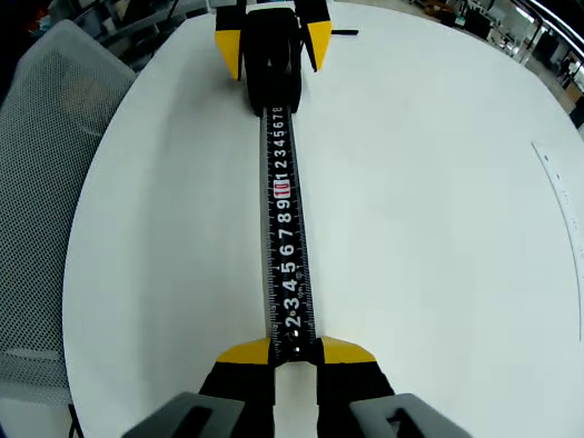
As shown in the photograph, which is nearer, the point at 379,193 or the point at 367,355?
the point at 367,355

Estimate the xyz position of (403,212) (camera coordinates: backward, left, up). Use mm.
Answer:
(-151, -78, 5)

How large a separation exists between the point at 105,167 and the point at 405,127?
0.296 m

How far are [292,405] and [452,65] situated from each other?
0.471m

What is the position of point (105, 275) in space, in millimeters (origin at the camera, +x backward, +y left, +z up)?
(-138, 148, -42)

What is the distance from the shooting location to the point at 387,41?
0.872 ft

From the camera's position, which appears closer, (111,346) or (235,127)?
(111,346)

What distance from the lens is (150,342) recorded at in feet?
0.394

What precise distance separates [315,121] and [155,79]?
0.240m

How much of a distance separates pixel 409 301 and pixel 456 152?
14.8 cm

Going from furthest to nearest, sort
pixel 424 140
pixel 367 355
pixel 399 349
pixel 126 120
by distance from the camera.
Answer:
pixel 126 120 > pixel 424 140 > pixel 399 349 > pixel 367 355

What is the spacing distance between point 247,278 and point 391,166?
0.132m

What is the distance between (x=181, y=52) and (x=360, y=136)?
31.0 cm

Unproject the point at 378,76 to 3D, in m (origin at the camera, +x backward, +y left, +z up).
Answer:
(-0.218, -0.097, 0.164)

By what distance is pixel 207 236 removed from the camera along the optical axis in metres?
0.149

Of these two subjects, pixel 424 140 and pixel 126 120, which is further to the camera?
pixel 126 120

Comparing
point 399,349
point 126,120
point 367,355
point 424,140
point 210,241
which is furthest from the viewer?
point 126,120

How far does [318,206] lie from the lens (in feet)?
0.508

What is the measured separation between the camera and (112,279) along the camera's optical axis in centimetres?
13.7

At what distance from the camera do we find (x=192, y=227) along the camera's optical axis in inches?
5.97

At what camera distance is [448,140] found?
18.0 cm

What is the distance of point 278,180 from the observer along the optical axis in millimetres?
149

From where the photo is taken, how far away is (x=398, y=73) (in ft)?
0.732
